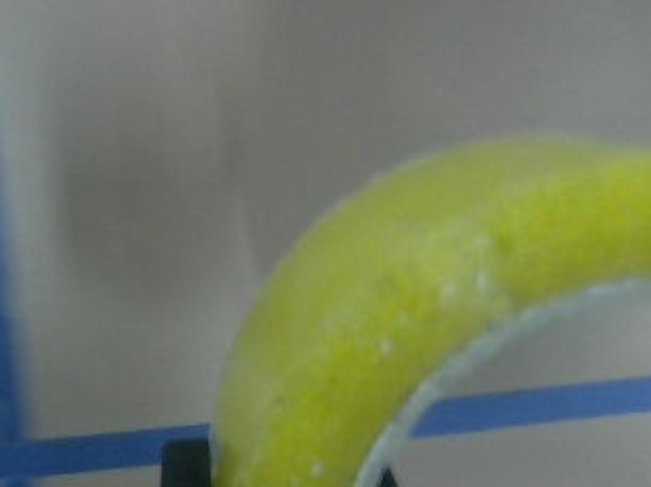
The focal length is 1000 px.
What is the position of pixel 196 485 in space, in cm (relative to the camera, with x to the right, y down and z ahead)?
(-1.8, 3.4, 13.7)

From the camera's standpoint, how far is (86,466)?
225mm

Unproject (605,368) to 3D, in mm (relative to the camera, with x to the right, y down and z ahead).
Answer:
(69, 31, 256)

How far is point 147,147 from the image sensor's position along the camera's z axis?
0.694ft

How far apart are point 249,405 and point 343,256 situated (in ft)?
0.084

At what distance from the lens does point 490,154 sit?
8.06 inches

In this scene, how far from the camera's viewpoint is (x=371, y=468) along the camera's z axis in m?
0.130

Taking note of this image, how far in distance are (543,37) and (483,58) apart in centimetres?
1.5

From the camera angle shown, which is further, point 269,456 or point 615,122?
point 615,122

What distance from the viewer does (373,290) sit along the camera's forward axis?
0.127 m

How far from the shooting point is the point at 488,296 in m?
0.127

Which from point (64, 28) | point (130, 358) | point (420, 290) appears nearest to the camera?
point (420, 290)

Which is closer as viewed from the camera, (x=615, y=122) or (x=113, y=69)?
(x=113, y=69)

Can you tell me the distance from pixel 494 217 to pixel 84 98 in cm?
10.9

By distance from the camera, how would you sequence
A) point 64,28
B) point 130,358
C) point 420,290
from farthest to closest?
point 130,358, point 64,28, point 420,290

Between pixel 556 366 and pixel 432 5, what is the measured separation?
93 mm

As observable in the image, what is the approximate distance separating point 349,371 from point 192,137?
101mm

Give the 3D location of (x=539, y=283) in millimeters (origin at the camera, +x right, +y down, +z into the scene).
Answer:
(26, 5, 127)

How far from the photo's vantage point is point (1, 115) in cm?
20.1

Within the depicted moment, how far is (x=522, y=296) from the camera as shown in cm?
12.7

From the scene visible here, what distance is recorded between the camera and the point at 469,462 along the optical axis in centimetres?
25.2

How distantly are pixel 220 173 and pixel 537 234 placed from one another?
104 millimetres

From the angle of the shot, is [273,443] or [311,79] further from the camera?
[311,79]
